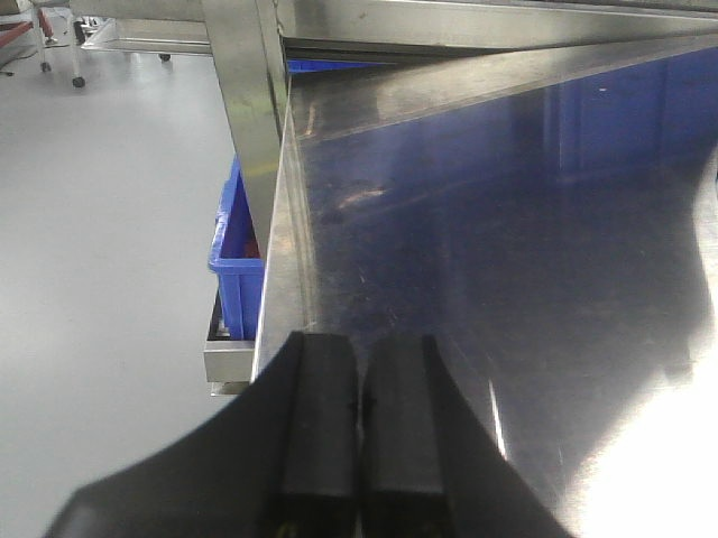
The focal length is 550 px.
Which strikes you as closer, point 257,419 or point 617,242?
point 257,419

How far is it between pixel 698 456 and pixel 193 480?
0.216 metres

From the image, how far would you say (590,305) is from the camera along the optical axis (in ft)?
0.878

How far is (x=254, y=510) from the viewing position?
63mm

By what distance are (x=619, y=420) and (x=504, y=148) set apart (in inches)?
9.47

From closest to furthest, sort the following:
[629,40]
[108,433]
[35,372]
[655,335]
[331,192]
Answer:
[655,335]
[331,192]
[629,40]
[108,433]
[35,372]

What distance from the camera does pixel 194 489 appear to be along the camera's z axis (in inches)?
2.61

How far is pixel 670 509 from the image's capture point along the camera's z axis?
7.76 inches

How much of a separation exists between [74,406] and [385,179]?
104.5 centimetres

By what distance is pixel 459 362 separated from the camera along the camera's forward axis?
24.3cm

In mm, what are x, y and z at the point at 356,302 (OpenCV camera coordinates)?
(5, 28, 273)

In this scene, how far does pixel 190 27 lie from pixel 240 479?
544 millimetres

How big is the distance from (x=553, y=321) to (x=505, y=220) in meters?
0.088

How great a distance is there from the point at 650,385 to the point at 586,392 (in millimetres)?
29

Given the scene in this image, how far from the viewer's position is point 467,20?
55.6 centimetres

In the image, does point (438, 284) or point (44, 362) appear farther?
point (44, 362)

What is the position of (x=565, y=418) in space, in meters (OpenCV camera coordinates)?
(0.083, 0.065, 0.212)

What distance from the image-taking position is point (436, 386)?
9.7cm

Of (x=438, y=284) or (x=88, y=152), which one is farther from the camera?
(x=88, y=152)

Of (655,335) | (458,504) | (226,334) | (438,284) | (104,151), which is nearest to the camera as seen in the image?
(458,504)

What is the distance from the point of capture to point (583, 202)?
1.129ft

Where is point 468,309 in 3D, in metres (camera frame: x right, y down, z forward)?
(0.059, 0.031, 0.268)

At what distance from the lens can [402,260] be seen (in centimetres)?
30.2
